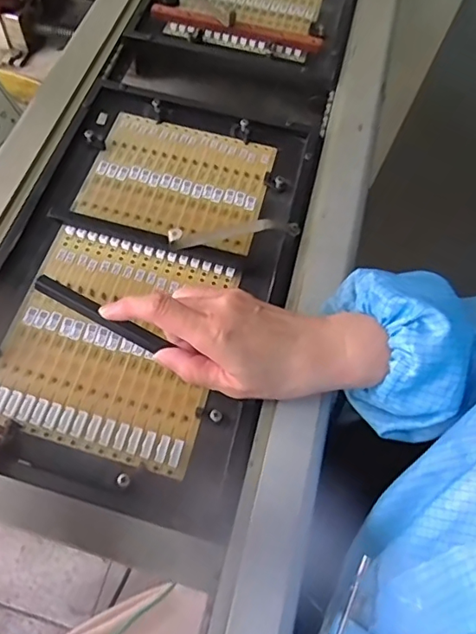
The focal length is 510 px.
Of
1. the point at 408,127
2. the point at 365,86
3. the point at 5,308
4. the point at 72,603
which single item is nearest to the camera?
the point at 5,308

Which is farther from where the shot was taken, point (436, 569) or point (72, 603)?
point (72, 603)

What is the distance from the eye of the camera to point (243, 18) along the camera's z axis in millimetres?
563

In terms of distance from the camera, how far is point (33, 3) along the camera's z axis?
64.0 cm

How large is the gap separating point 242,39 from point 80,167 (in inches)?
9.32

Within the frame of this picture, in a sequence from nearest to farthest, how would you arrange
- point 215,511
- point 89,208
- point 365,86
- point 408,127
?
point 215,511, point 89,208, point 365,86, point 408,127

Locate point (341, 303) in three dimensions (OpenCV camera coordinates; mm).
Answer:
(76, -11, 385)

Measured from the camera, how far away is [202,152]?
1.553ft

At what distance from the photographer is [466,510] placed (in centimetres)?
27.3

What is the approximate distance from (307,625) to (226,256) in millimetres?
272

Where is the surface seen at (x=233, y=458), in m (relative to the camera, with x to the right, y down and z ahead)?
(-0.004, 0.097, 0.362)

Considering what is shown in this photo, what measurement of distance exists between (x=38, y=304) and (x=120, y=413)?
0.111 m

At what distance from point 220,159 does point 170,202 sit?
0.224ft

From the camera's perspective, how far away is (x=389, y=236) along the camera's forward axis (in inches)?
80.96

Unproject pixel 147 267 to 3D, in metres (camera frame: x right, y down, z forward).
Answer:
(-0.076, -0.041, 0.419)

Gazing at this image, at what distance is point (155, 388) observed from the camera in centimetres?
37.9

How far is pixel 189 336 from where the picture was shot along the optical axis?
12.81 inches

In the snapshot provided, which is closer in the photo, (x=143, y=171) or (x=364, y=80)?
(x=143, y=171)

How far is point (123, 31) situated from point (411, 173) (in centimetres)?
160.4

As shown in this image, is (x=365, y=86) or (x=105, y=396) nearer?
(x=105, y=396)

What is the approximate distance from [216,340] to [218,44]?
38.8 cm

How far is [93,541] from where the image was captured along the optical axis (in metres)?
0.420

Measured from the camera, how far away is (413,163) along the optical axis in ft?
6.204
